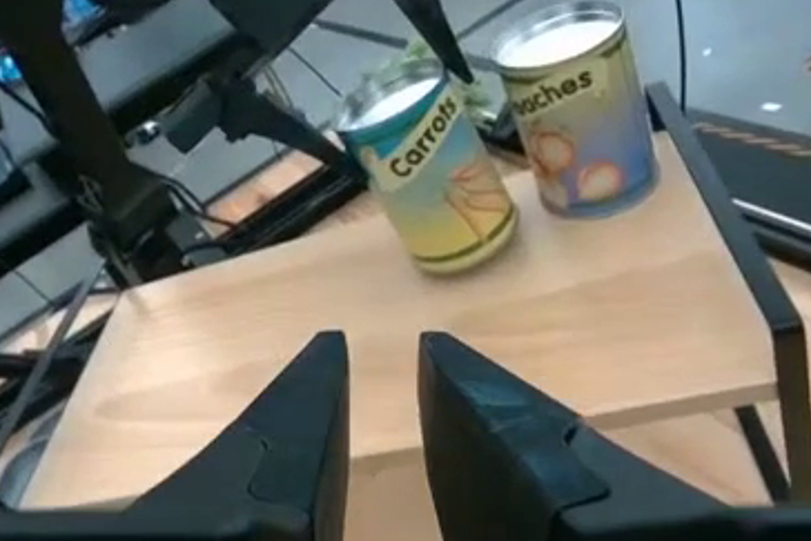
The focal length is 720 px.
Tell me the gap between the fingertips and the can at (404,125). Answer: approx 26.5 centimetres
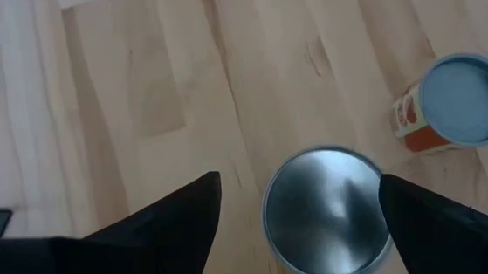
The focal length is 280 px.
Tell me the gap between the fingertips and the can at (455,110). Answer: approx 14.3 centimetres
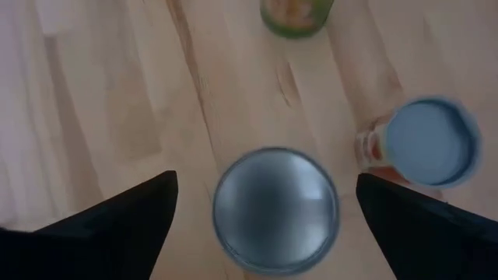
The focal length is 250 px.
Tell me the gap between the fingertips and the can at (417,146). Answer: approx 12.9 centimetres
